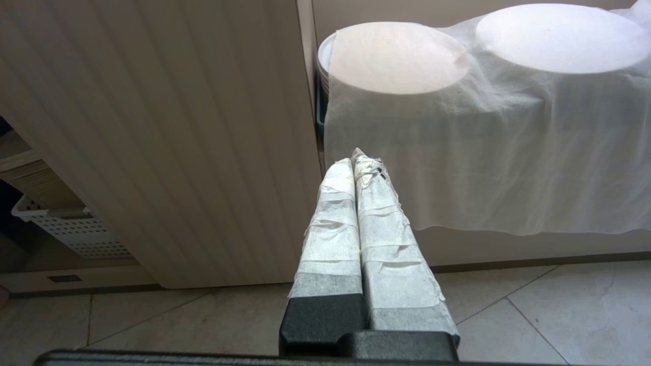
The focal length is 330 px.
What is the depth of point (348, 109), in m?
0.446
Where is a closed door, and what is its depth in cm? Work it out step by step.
Location: (168, 132)
Opposite edges: (29, 144), (315, 144)
Span in pixels = 315 - 29 = 286 px
Physical span ≈ 39.8 cm
Depth = focal length * physical span / span in pixels = 330 * 39.8 / 286 = 45.9 cm
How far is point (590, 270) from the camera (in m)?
0.694
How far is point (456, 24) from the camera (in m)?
0.579
